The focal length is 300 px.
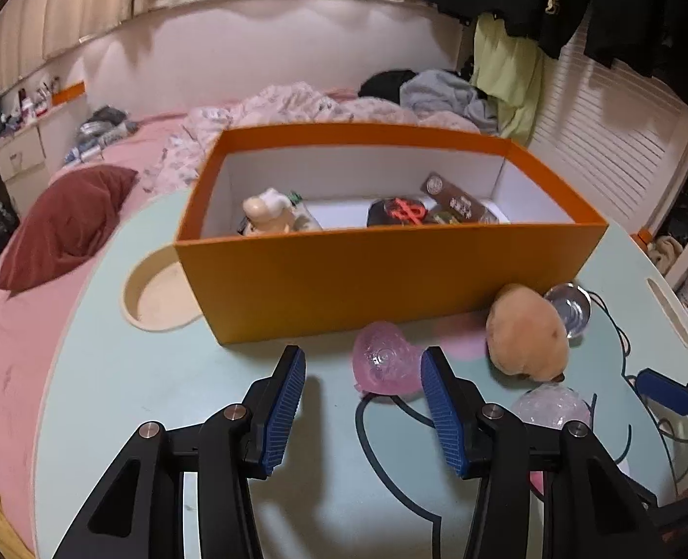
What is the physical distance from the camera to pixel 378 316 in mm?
147

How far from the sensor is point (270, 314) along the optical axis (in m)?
0.13

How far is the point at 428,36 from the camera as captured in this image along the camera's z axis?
1.02 m

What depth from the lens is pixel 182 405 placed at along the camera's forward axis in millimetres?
118

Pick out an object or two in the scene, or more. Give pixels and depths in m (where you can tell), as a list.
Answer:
- table (143, 390): 0.119 m
- shiny metal cup (570, 309): 0.145 m
- orange box (387, 278): 0.124 m
- tan plush (529, 336): 0.120 m
- red pillow (65, 220)

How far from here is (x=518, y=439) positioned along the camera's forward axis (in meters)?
0.06

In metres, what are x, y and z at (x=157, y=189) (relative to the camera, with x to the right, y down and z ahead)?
(-0.422, -0.200, 0.559)

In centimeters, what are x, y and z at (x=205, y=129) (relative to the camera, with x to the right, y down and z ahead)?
(-40.3, -42.8, 72.1)

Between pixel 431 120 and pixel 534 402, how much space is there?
114.4 centimetres

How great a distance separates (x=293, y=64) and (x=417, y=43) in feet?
1.92

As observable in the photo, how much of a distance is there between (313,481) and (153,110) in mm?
1569

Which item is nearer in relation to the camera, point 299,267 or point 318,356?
point 299,267

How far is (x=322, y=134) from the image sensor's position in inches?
7.58

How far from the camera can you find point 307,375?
5.34 inches

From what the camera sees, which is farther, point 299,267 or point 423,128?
point 423,128

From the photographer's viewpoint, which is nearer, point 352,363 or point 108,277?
point 352,363

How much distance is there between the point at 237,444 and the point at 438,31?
1594 millimetres

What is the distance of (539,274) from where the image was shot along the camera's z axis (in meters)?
0.15
